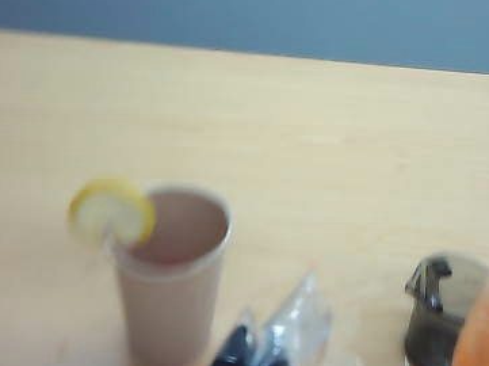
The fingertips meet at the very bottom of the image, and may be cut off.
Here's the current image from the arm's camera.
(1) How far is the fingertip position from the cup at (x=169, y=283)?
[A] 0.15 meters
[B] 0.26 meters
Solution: [B] 0.26 meters
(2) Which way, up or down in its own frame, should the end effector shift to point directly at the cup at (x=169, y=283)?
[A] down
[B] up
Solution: [A] down
